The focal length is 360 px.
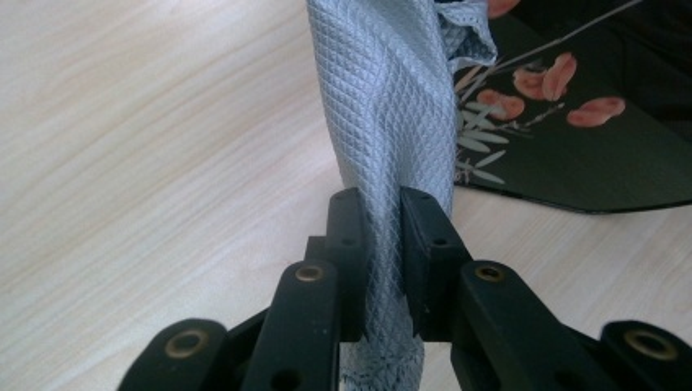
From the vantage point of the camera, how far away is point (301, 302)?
0.061 m

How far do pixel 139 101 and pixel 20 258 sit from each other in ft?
0.352

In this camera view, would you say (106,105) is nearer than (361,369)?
No

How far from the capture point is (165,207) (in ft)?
0.659

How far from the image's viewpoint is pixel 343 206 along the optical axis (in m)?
0.090

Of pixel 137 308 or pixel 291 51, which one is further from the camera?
pixel 291 51

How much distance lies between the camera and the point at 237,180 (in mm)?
208

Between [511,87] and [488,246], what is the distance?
9.8cm

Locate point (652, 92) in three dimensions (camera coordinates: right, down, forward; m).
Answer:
(0.109, -0.037, 0.125)

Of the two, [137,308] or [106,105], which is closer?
[137,308]

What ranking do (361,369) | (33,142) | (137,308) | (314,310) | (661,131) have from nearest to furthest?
(314,310) → (361,369) → (661,131) → (137,308) → (33,142)

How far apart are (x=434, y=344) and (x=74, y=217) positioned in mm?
211

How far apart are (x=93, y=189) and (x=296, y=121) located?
0.123 meters

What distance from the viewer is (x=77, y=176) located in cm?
20.3

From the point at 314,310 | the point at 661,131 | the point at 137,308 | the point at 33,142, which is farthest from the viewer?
the point at 33,142

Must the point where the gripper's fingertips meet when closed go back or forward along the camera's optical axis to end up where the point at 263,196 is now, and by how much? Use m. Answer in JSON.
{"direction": "forward", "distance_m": 0.092}

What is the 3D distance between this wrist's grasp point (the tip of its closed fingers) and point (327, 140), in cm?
11.4

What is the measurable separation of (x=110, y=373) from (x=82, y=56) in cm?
19.2

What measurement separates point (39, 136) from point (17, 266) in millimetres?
76

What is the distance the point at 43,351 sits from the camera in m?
0.177

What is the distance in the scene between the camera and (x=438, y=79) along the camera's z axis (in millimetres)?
103

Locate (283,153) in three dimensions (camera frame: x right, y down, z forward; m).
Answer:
(-0.038, -0.025, 0.214)

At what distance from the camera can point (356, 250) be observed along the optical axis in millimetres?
74

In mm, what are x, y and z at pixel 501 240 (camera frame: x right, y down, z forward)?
(91, 26, 207)

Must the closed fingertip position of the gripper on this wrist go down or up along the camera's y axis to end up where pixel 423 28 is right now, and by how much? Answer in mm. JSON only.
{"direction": "up", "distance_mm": 57}

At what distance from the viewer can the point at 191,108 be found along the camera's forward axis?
0.717ft

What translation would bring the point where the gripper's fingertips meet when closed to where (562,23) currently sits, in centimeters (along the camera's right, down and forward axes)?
(6.1, -6.4, 0.2)
